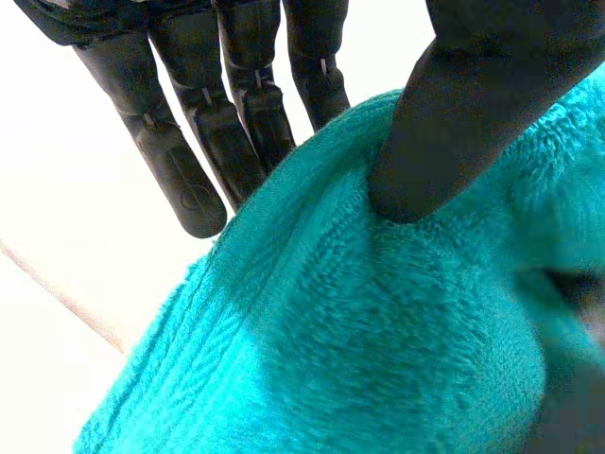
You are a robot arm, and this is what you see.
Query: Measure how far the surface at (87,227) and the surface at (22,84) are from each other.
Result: about 177mm
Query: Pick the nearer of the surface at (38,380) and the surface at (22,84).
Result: the surface at (38,380)
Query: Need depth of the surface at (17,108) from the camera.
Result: about 423mm
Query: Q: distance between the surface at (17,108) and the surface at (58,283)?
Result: about 208mm
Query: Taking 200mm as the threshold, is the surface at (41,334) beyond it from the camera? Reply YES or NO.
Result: YES
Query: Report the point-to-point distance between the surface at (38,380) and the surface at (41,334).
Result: about 54mm
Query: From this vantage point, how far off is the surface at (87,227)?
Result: about 443mm
